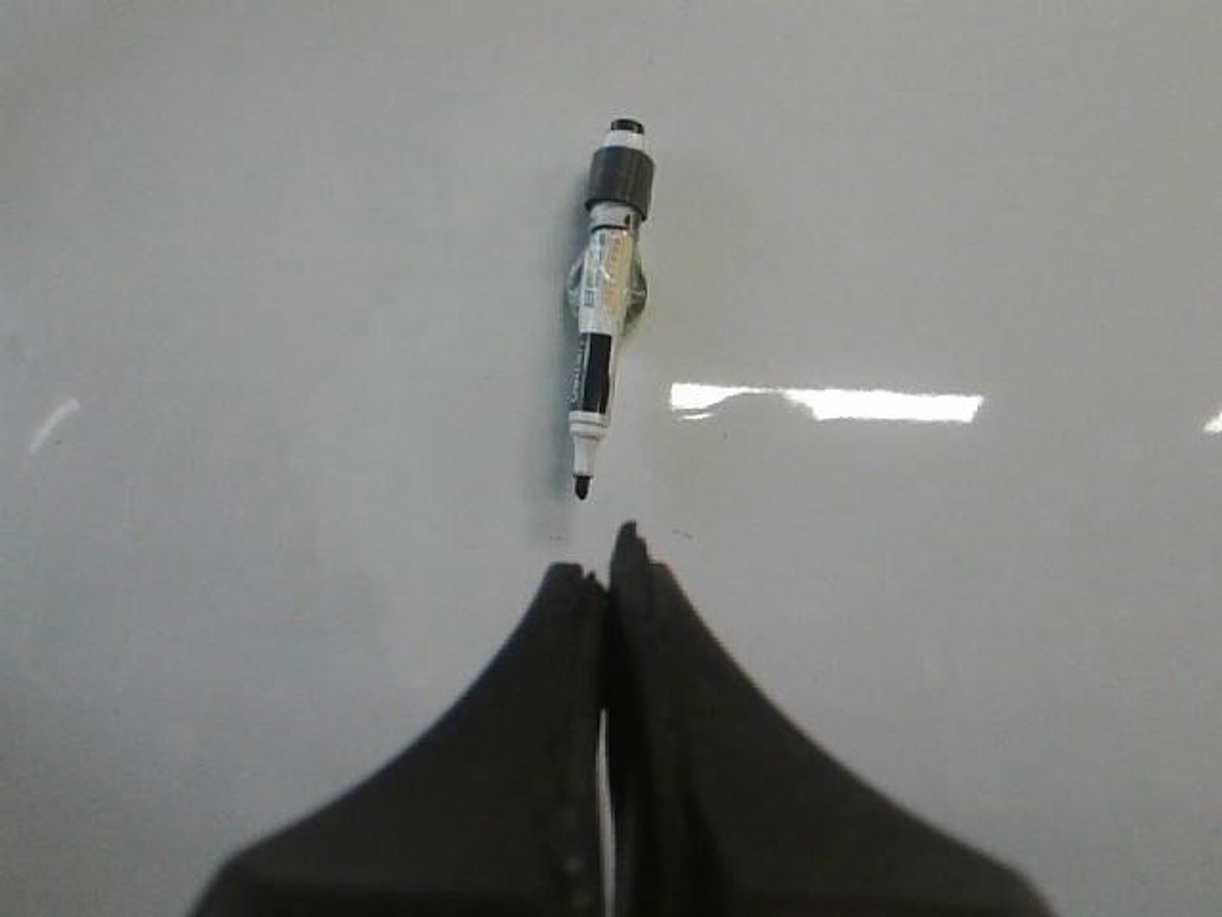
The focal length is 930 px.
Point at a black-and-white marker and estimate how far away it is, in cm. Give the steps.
Pixel: (606, 308)
Edges: (596, 454), (617, 119)
Apparent size = √((617 - 596)² + (454 - 119)²) = 336 px
Actual size ≈ 12.3 cm
Distance from the camera = focal length × actual size / apparent size = 930 × 12.3 / 336 = 34.0 cm
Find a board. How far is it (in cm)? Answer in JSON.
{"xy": [231, 287], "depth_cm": 36.0}
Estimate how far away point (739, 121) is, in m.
0.37
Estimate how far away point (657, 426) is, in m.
0.36
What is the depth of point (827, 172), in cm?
36.5
